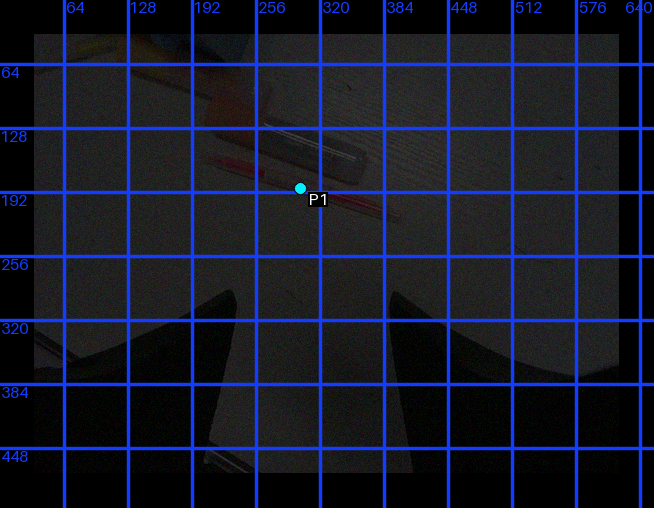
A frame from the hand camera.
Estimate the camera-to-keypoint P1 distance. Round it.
Around 25 centimeters.
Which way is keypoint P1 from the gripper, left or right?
Left.
